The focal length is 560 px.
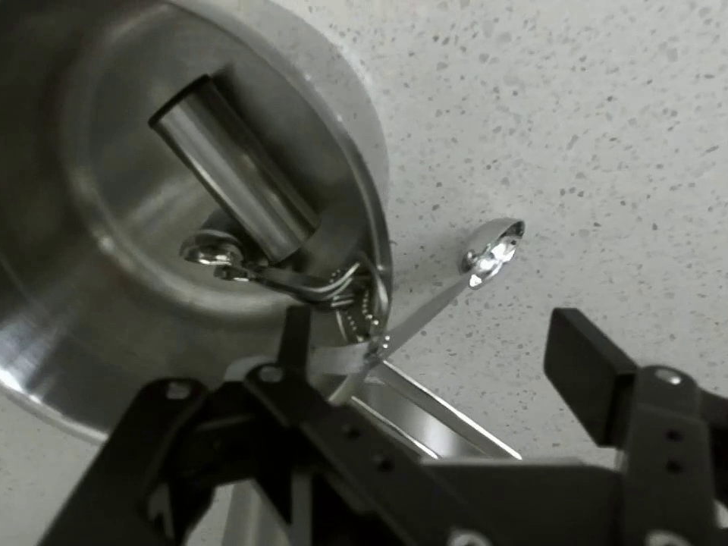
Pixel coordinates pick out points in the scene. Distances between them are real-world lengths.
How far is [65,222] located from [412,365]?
19.2 centimetres

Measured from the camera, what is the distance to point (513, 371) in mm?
305

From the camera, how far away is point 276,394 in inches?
4.40

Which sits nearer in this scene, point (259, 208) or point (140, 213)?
point (259, 208)

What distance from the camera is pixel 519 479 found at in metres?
0.094

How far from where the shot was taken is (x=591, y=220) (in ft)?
0.855

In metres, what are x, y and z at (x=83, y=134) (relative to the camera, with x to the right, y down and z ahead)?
(-0.130, -0.064, 0.250)

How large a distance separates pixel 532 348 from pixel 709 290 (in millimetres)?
83

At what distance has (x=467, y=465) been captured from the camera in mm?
97

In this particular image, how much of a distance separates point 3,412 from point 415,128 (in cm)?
33.4

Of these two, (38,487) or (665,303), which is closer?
(665,303)

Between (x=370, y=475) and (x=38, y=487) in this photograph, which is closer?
(x=370, y=475)

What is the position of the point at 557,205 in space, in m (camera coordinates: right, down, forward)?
(0.087, -0.030, 0.259)

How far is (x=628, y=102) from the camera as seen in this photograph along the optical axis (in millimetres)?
235

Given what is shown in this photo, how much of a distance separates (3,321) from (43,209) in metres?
0.055

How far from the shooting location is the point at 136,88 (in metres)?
0.242

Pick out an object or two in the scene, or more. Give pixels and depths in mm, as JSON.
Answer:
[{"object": "measuring spoons", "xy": [417, 323], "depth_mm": 294}, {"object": "shiny tube", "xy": [235, 171], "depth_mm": 225}]

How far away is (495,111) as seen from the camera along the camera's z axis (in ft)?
0.792
